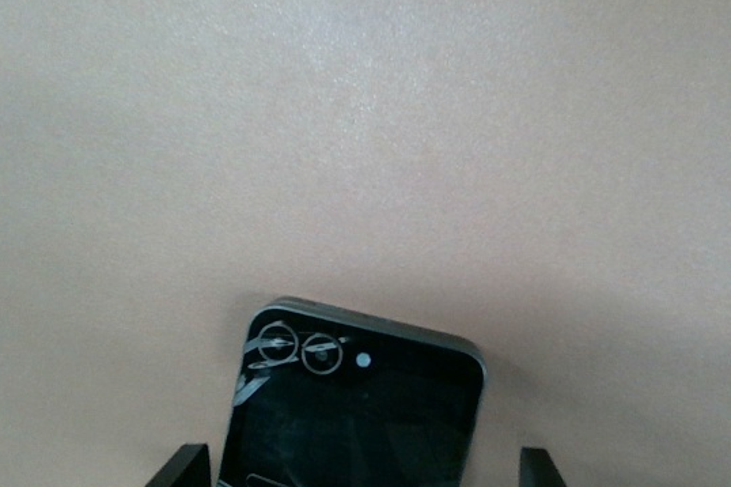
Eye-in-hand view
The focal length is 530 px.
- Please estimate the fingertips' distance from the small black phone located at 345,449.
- roughly 1.2 centimeters
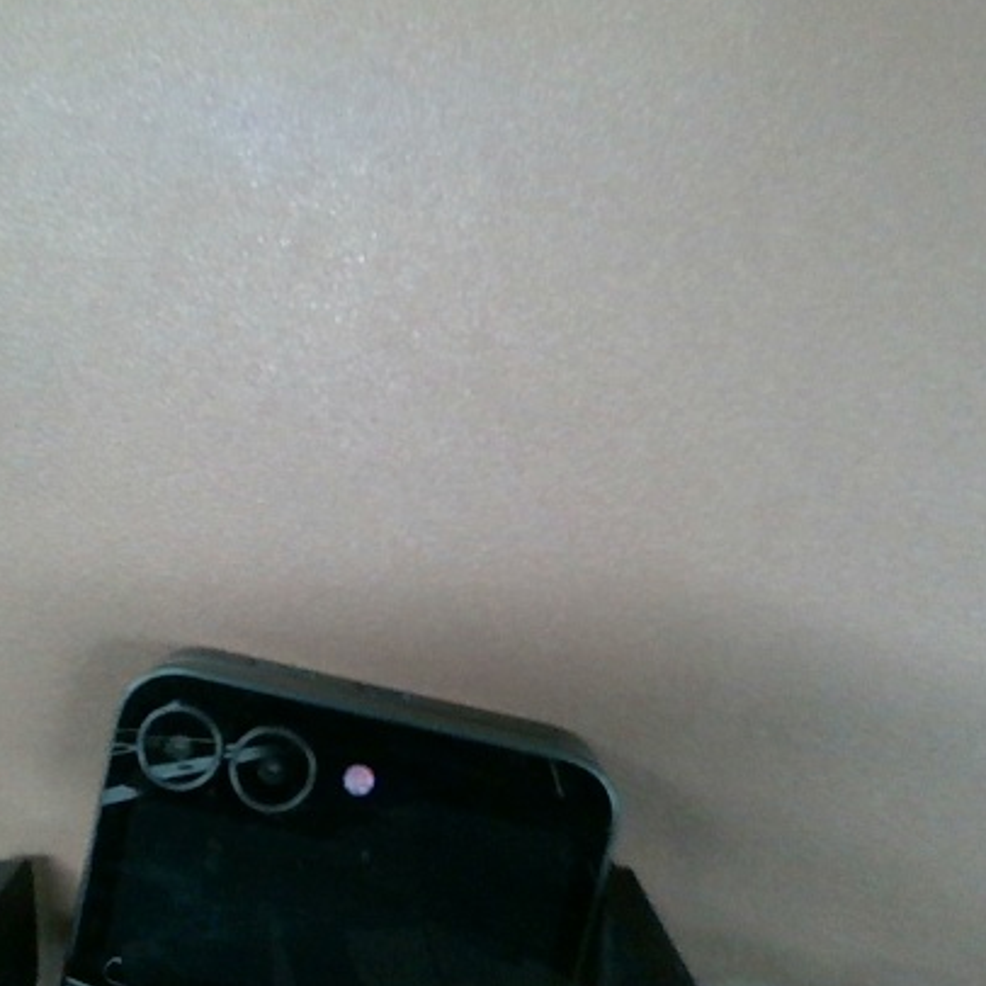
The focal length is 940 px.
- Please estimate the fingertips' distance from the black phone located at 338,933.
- roughly 3.1 centimeters
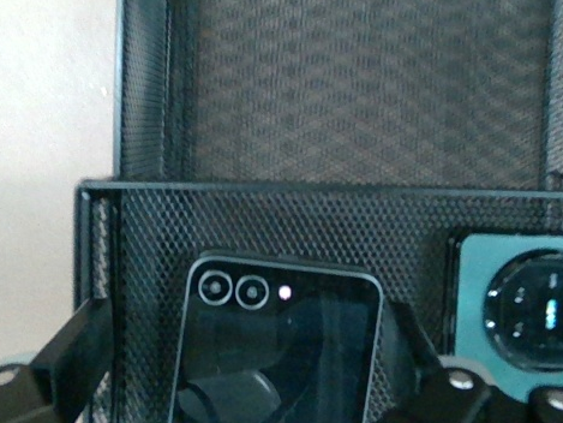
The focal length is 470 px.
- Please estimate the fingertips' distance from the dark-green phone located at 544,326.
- roughly 10.9 centimeters
